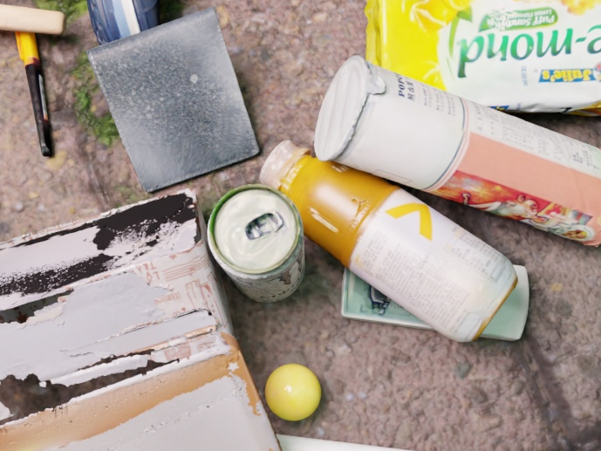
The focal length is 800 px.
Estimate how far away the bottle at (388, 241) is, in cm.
55.8
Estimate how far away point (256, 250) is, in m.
0.509
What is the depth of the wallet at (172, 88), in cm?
59.1
